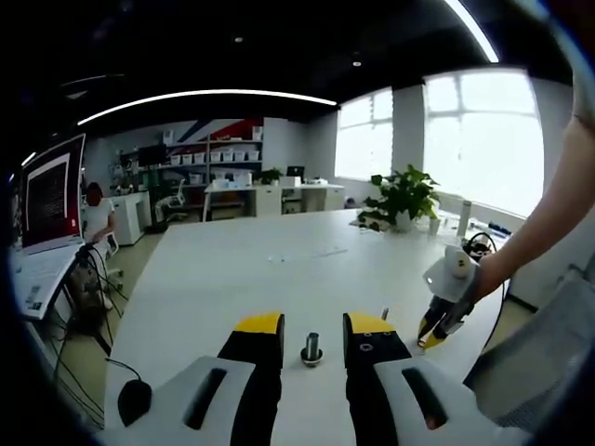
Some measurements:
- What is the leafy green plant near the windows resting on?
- The large white table
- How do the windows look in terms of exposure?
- Overexposed, bright white
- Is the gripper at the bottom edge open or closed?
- Open
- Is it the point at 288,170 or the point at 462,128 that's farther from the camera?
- My answer is the point at 288,170.
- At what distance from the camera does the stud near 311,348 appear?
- Estimated at 261 mm.
